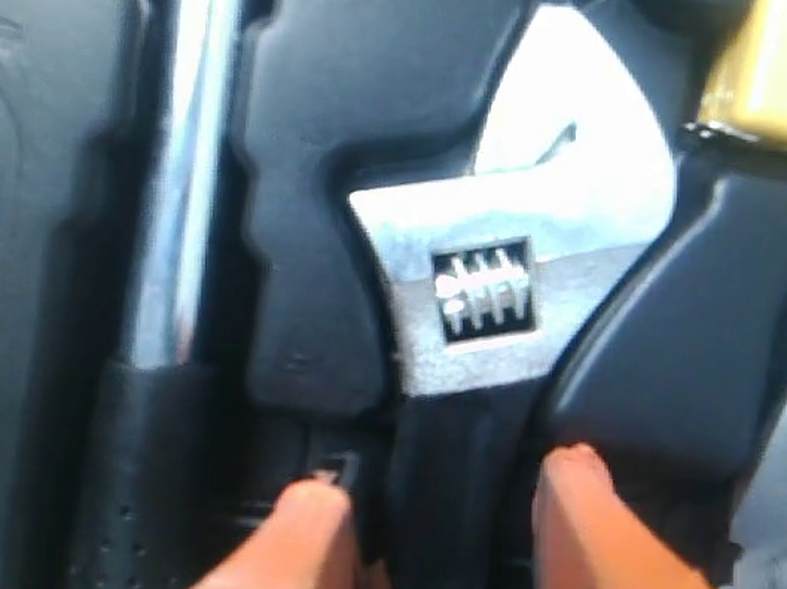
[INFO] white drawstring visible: NO.
[INFO] adjustable wrench (x, y): (x=475, y=284)
